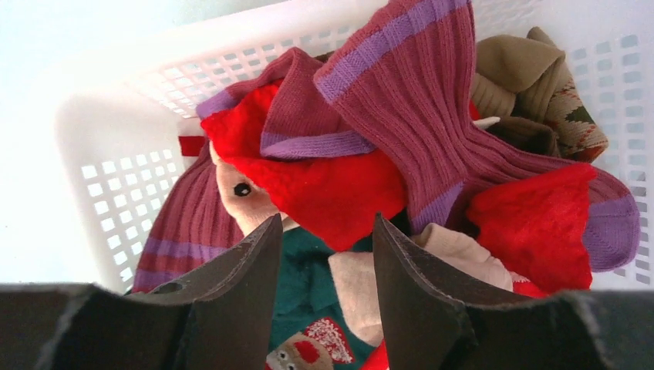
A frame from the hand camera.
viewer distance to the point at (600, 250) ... 22.9 centimeters
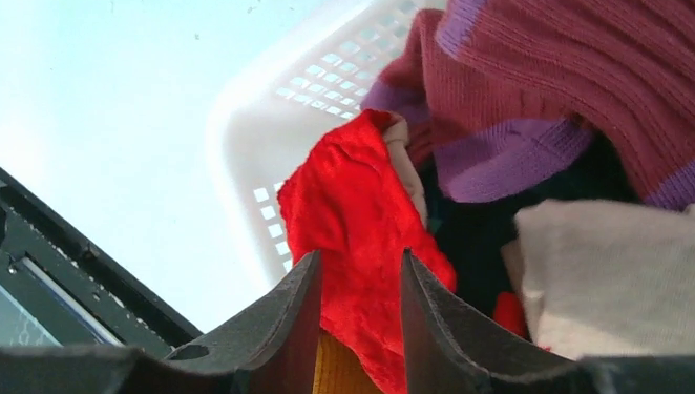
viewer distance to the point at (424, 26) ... 18.3 centimeters
